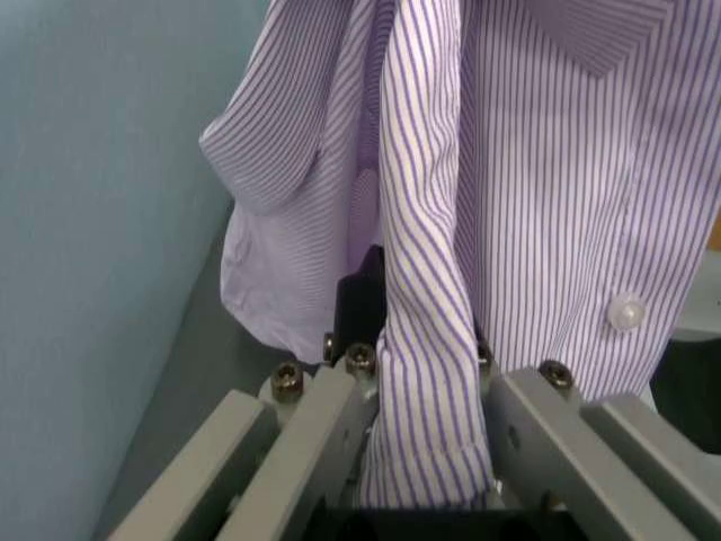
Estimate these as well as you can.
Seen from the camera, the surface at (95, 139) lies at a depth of 44.6 cm.
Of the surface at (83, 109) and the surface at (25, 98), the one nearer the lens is the surface at (25, 98).
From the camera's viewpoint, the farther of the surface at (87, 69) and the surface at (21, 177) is the surface at (87, 69).
